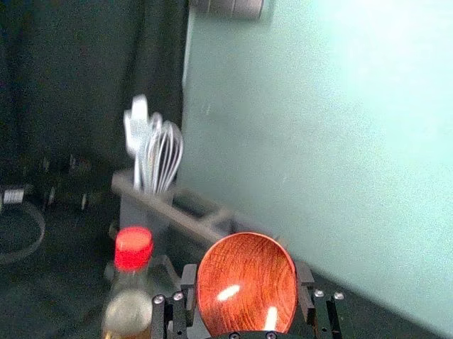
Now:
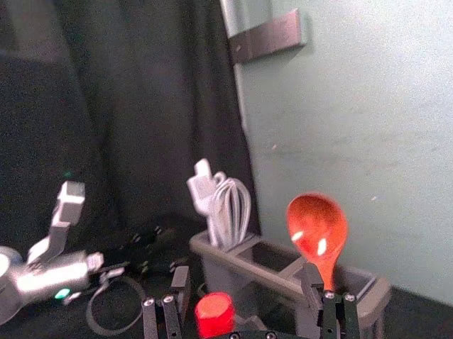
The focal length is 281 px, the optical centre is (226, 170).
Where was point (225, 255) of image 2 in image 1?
[145, 198]
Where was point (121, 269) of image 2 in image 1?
[21, 191]
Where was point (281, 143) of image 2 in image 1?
[215, 107]
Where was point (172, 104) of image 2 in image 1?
[111, 30]
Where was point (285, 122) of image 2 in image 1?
[224, 87]
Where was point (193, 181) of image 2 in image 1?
[129, 116]
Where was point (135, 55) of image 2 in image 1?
out of view
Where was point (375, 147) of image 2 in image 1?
[297, 134]
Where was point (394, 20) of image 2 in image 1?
[345, 23]
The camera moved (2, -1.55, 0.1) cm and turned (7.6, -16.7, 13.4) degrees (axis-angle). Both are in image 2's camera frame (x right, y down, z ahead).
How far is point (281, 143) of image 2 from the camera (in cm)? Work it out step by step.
Same point in image 1: (215, 107)
Lens distortion: small
With the camera's turn undone = (215, 107) rotated by (-7.6, 16.7, -13.4) degrees = (287, 139)
Disparity in x = 287 - 281 = 6 px, too small to triangulate
Estimated depth ~ 92.7 cm
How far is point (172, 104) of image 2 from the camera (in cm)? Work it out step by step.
Same point in image 1: (111, 30)
Lens distortion: small
With the camera's turn undone = (111, 30) rotated by (-7.6, 16.7, -13.4) degrees = (180, 100)
Disparity in x = 180 - 172 = 8 px, too small to triangulate
Estimated depth ~ 91.0 cm
